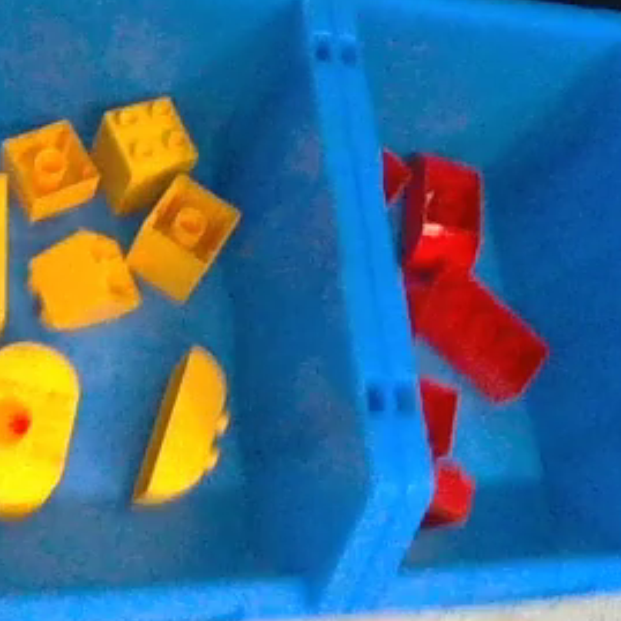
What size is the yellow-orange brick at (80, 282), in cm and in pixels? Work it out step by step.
Physical size ≈ 3.7 cm
Edges: (63, 241), (98, 322)
Size in the image = sqrt((98 - 63)^2 + (322 - 241)^2) = 88 px
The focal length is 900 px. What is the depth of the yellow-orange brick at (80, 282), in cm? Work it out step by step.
Distance = focal length * physical size / size in the image = 900 * 3.7 / 88 = 37.8 cm
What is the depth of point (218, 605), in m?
0.32
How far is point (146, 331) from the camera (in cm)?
39.9
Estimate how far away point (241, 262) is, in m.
0.40
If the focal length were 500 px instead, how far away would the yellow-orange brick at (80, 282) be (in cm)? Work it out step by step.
Distance = focal length * physical size / size in the image = 500 * 3.7 / 88 = 21.0 cm
